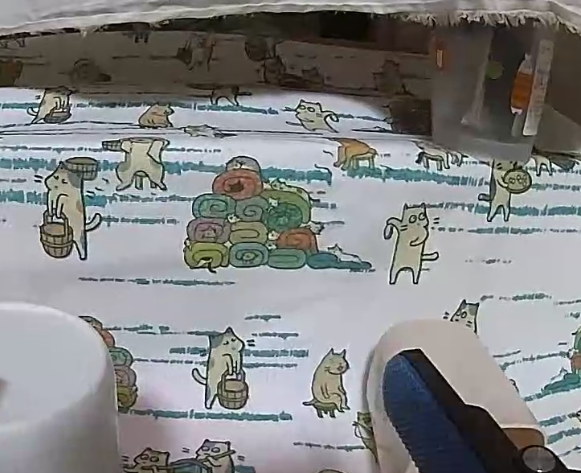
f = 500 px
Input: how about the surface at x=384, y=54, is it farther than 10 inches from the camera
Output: Yes.
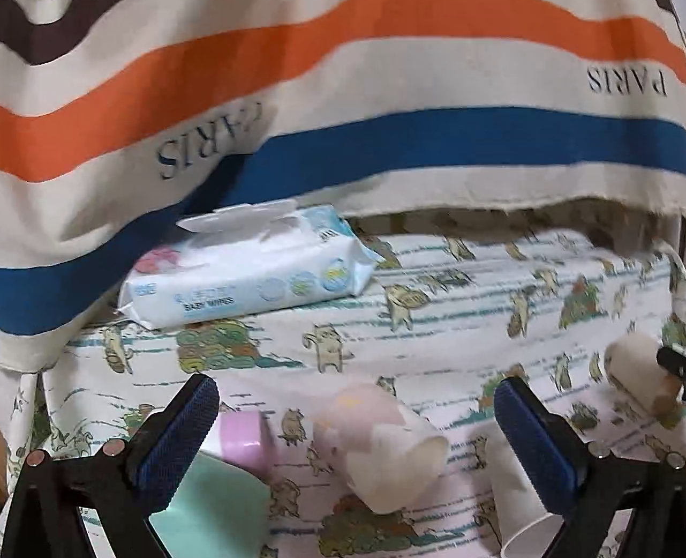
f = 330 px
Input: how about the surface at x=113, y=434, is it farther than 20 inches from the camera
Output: No.
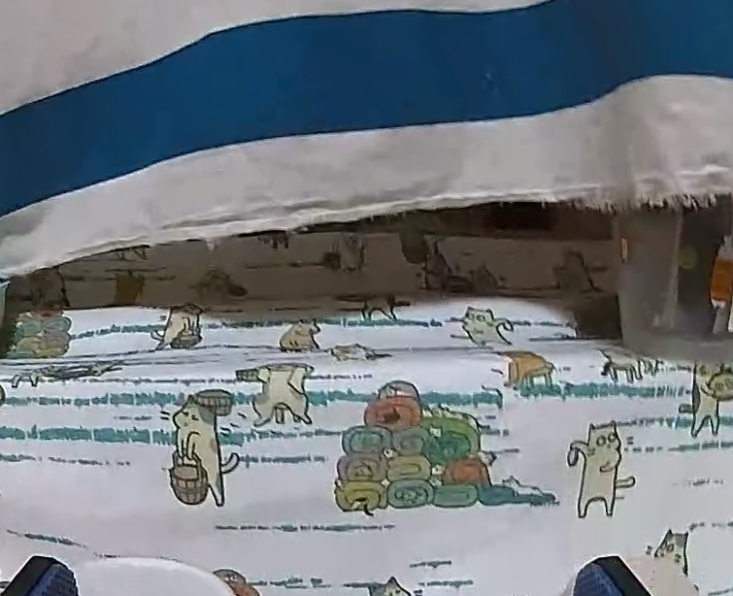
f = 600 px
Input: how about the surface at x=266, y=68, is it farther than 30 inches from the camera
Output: No.
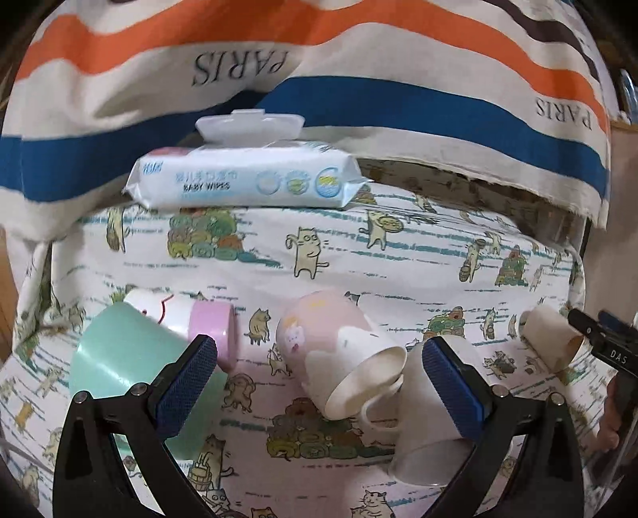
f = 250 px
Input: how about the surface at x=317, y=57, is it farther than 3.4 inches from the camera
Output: Yes.
